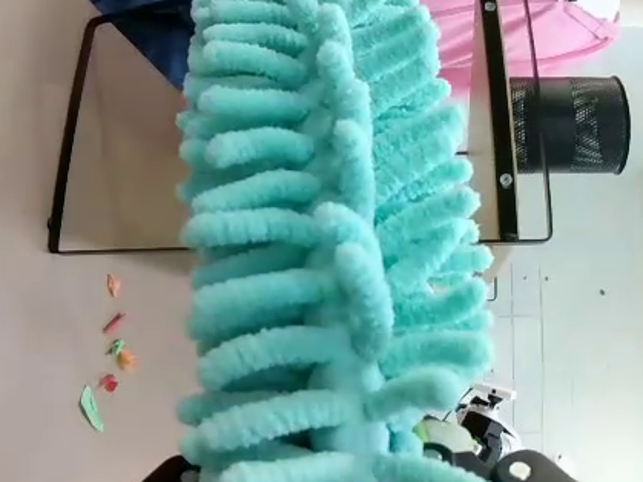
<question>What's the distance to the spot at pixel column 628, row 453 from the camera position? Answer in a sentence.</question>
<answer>The spot at pixel column 628, row 453 has a depth from the camera of 2243 mm.</answer>
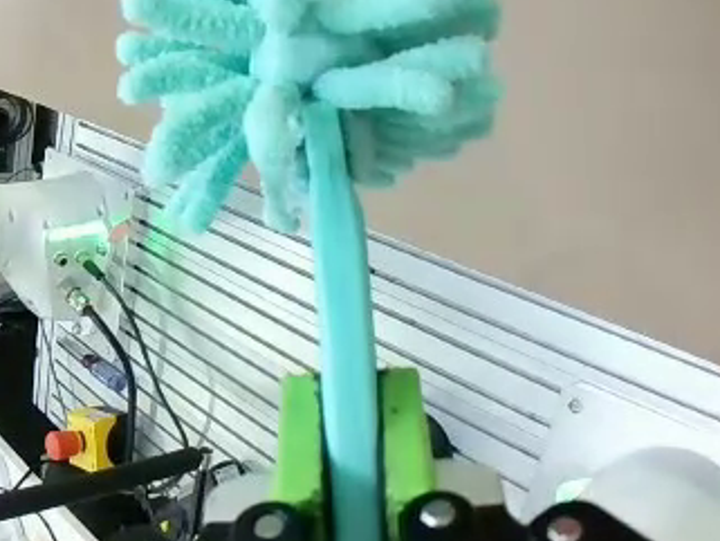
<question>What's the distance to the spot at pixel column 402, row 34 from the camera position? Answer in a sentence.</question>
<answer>The spot at pixel column 402, row 34 has a depth from the camera of 146 mm.</answer>
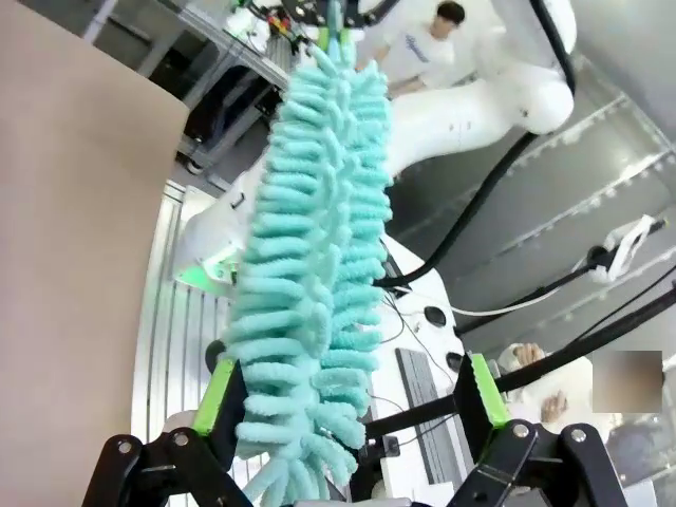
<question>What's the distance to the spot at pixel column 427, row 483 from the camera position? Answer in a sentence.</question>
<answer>The spot at pixel column 427, row 483 has a depth from the camera of 682 mm.</answer>
